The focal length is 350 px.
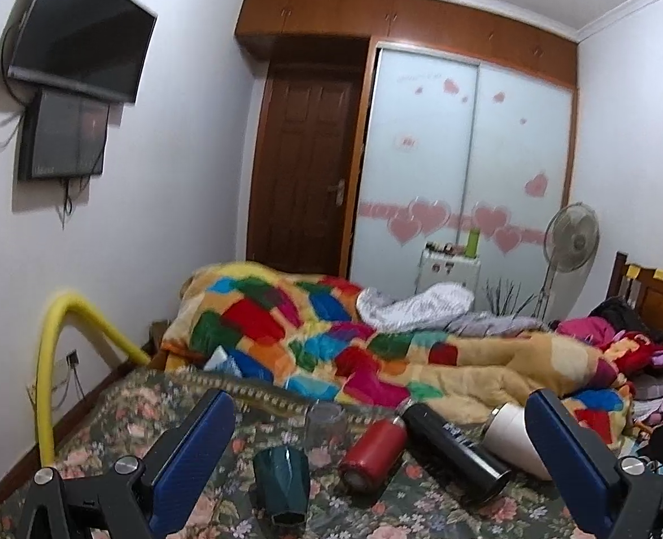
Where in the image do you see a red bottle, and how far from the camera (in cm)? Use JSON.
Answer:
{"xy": [373, 453], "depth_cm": 39.7}

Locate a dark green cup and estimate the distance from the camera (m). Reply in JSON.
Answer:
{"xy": [282, 486], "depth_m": 0.338}

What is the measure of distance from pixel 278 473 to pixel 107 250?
1.40 m

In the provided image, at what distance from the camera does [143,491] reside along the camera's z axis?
0.06 metres

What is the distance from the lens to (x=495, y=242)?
2201mm

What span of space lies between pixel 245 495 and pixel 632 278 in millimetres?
1835

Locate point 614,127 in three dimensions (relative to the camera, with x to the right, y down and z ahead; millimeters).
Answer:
(1665, -919, 1461)

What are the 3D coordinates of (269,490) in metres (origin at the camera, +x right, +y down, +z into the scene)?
(-0.079, 0.249, 0.336)

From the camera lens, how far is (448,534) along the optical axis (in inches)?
12.27

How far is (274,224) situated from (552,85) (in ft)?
8.29

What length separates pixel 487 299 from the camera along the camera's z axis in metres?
2.26

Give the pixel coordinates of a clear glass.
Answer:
(325, 422)

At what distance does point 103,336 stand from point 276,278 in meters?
0.90

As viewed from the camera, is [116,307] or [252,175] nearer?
[116,307]

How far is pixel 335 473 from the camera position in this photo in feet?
1.39

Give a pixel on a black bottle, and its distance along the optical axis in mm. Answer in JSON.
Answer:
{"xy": [456, 452], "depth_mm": 394}

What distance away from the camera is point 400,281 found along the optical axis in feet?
7.70

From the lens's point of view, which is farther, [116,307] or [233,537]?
[116,307]

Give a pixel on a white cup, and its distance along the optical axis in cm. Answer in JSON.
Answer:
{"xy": [513, 438], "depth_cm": 40.4}

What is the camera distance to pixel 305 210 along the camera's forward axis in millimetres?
2951

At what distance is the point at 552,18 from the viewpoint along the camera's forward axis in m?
1.66

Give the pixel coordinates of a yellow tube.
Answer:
[44, 381]

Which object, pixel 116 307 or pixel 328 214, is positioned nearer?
pixel 116 307
